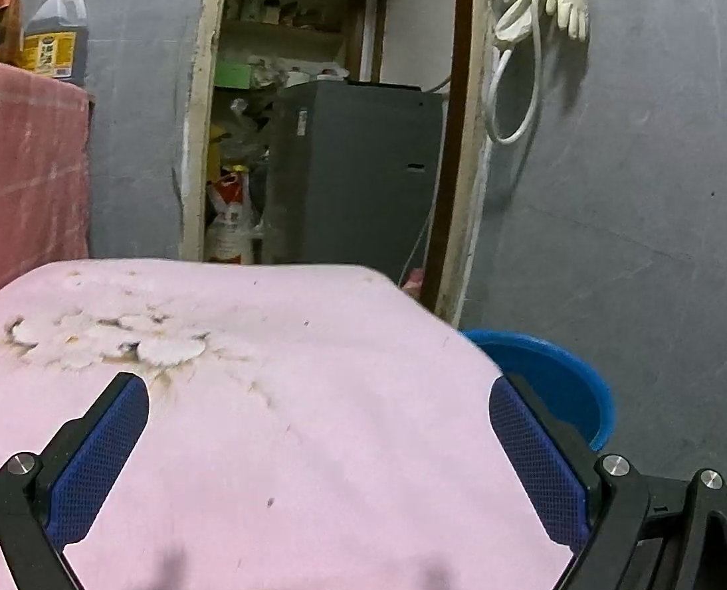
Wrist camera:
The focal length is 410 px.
[request] Need to know the nearer one: point column 595, row 54 or point column 348, row 480.
[reply] point column 348, row 480
[request] Measure point column 260, row 208 to point column 348, row 480, straight line. Give it in m.
[reply] approx. 1.73 m
[request] Which of point column 260, row 208 and point column 197, row 114 is at the front, depth-wise?
[reply] point column 197, row 114
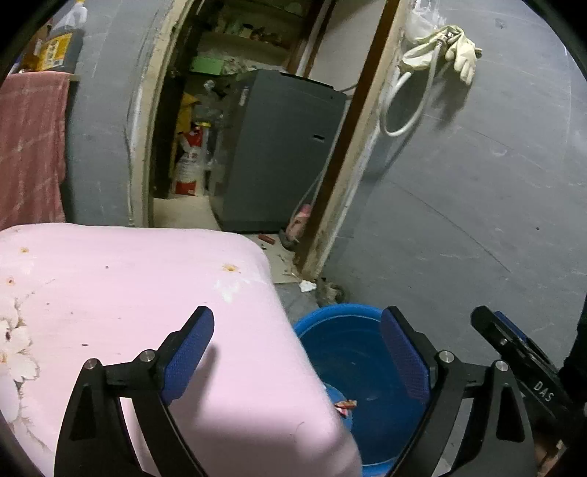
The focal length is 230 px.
[request] Need to know the nearer one: point column 236, row 117 or point column 428, row 219.
[reply] point column 428, row 219
[request] Measure point column 118, row 188 to point column 327, row 174, straight line. Give it in m.
[reply] approx. 0.77 m
[request] Which of point column 327, row 174 and point column 118, row 188 is at the front, depth-wise?
[reply] point column 118, row 188
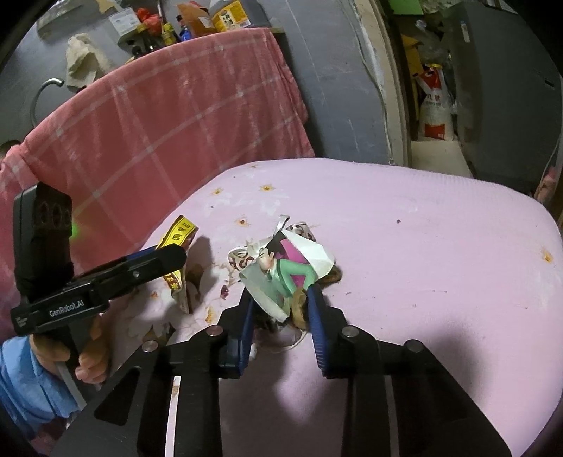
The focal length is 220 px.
[request] Need to know the nearer one: point column 414, row 110 or point column 357, row 354.
[reply] point column 357, row 354
[request] Measure point column 289, row 269 to point column 108, row 226, straight line. Give it in m.
[reply] approx. 0.27 m
[request] Which of point column 108, row 226 and point column 289, row 269 is at the front, depth-wise?
[reply] point column 289, row 269
